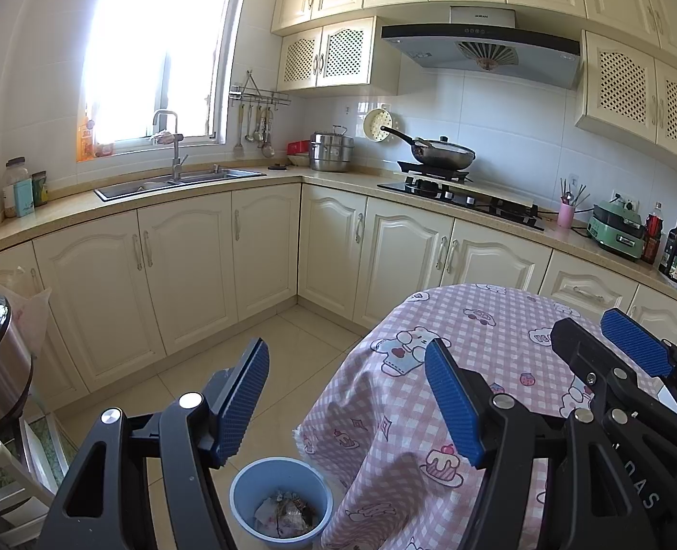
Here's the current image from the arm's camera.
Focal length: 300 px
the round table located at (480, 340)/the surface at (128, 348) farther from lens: The surface at (128, 348).
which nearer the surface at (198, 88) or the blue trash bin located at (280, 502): The blue trash bin located at (280, 502).
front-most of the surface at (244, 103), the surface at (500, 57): The surface at (500, 57).
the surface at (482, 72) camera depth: 122cm.
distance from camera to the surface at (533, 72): 99cm.
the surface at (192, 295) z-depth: 119cm.
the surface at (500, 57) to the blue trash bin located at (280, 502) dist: 196cm.
